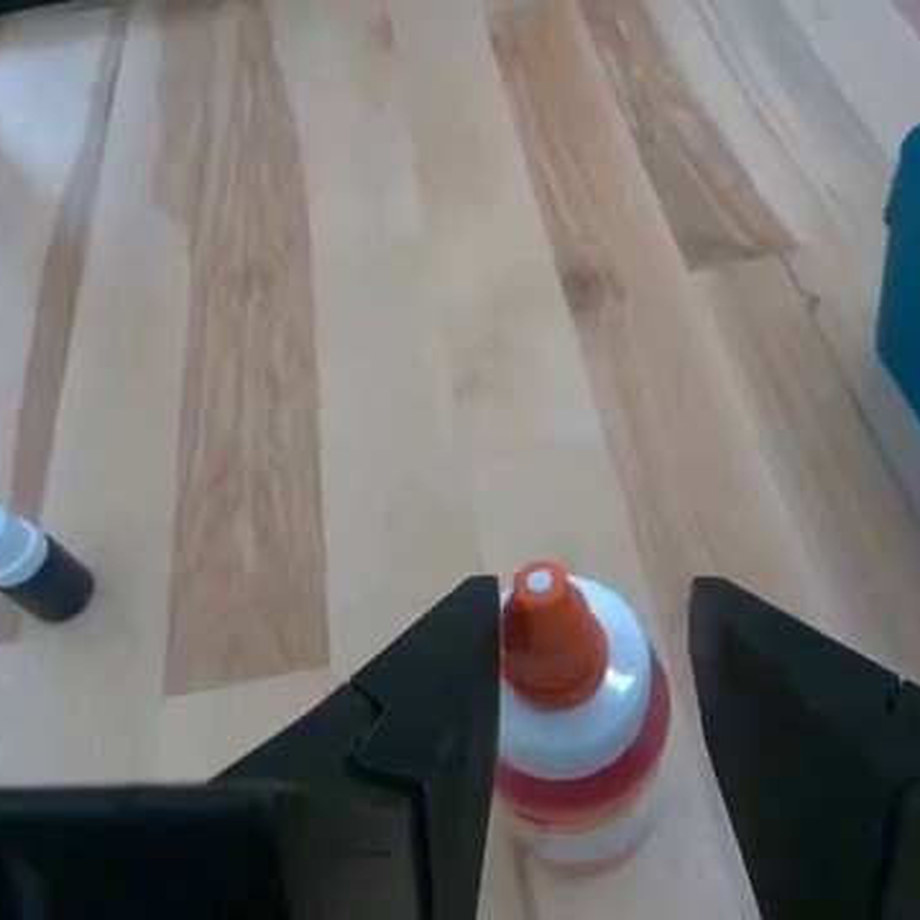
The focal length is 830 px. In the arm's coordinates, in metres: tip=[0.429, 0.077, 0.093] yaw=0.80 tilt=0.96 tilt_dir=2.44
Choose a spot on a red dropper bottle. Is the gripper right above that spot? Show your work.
Red dropper bottle: at (571, 711)
Where the gripper would land: (595, 606)
Offset right in the image ≈ -0.004 m
Offset up in the image ≈ -0.010 m
Image right, in the arm's axes = (cos(yaw), sin(yaw)) = (cos(0.80), sin(0.80)) = (0.697, 0.717)
Image up, in the arm's axes = (-sin(yaw), cos(yaw)) = (-0.717, 0.697)
Move = offset right × image right + offset up × image up = -0.004 × (0.697, 0.717) + (-0.010) × (-0.717, 0.697) = (0.004, -0.010) m
New position = tip + move = (0.429, 0.077) + (0.004, -0.010) = (0.433, 0.067) m
Length of the move = √(0.004² + (-0.010)²) = 0.011 m
Lined up (within 0.02 m)? 0.011 < 0.02, so yes
